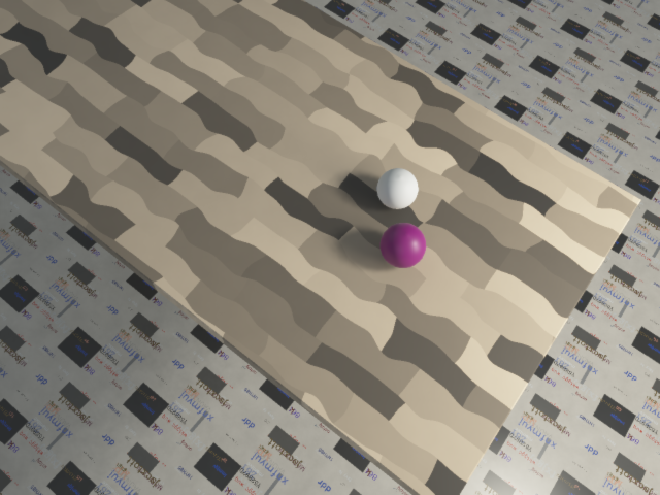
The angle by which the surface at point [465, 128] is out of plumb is 90°.
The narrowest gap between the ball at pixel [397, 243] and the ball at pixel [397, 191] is 4 cm.
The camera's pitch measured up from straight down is 27°.
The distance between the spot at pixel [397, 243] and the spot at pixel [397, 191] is 10 cm.
